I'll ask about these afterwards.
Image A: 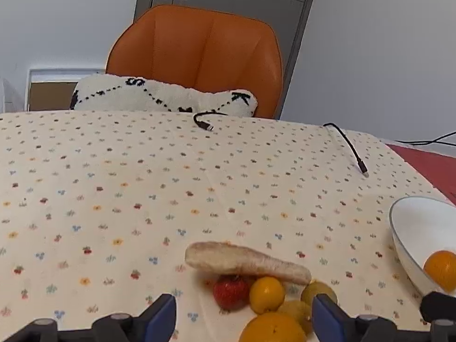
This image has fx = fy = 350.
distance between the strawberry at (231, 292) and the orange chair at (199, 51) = 85 centimetres
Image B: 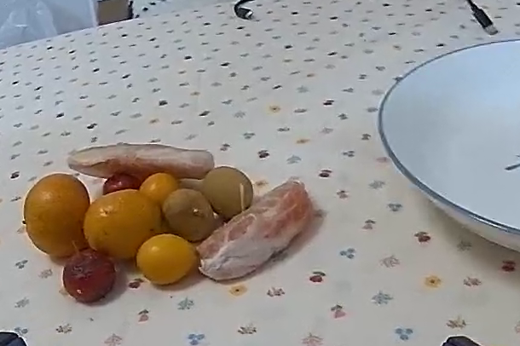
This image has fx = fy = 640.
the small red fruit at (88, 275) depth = 30 centimetres
